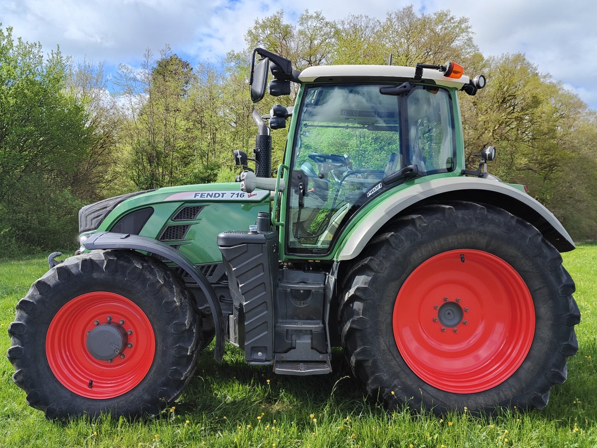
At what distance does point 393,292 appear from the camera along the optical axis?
113 inches

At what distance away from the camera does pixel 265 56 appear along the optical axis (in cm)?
285

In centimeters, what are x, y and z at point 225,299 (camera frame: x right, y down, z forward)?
(-56, 58, 345)

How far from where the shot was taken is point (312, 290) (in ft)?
10.2

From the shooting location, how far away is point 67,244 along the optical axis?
1960 cm

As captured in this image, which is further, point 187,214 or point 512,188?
point 187,214

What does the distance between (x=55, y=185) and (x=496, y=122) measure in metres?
19.9

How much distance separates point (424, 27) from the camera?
19.5 meters

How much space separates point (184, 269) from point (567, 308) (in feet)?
8.42

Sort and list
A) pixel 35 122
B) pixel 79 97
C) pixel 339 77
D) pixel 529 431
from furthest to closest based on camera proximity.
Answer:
pixel 79 97
pixel 35 122
pixel 339 77
pixel 529 431

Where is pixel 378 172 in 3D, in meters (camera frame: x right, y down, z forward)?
(0.58, -0.37, 3.23)

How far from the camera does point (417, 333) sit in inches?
119

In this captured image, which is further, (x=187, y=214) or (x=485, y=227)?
(x=187, y=214)

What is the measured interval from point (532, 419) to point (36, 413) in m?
3.33

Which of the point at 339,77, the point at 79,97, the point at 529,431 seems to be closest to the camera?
the point at 529,431

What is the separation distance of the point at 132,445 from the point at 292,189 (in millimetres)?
1917

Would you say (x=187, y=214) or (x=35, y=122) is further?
(x=35, y=122)

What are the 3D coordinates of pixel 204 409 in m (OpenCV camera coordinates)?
(-0.66, 1.31, 3.14)

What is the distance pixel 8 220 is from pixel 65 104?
5.59 metres

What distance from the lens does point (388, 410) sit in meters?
2.87

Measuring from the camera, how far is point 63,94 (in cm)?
2015

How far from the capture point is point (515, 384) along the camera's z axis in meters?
2.85

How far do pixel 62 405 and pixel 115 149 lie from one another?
21.5 meters
